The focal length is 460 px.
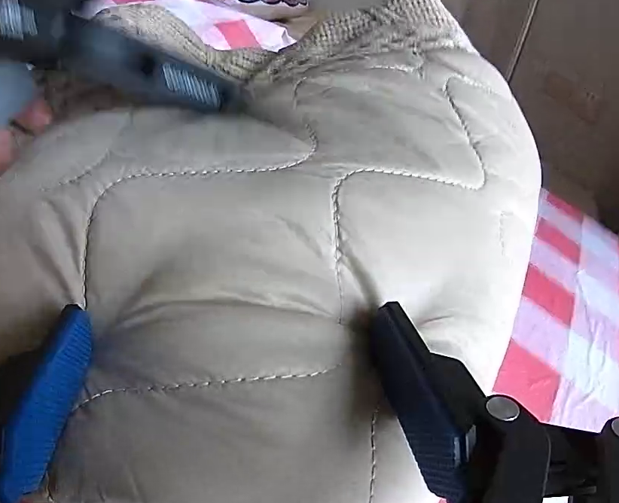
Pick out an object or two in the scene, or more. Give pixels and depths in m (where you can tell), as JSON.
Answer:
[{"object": "beige quilted jacket", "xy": [301, 185], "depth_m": 0.125}, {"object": "collar", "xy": [376, 27]}]

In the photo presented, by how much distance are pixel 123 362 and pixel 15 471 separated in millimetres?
45

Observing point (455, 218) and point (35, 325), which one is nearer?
point (35, 325)

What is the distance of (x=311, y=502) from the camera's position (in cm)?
9.7

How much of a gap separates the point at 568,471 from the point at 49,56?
0.537ft

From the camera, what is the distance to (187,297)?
110 mm

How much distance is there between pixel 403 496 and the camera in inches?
4.15

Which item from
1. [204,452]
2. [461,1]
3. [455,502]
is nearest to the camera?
[455,502]

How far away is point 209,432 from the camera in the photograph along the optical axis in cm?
9.9

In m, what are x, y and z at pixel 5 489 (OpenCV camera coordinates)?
(-0.048, 0.042, 0.058)

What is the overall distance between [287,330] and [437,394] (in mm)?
40

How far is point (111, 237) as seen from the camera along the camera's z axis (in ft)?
0.367

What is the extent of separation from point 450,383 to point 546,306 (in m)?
0.277

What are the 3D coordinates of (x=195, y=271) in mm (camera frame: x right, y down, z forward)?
(-28, 5, 112)

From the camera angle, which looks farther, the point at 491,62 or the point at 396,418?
the point at 491,62

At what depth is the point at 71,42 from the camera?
0.378 feet

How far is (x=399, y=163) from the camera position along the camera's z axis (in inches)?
5.46

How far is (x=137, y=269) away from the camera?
0.112 m
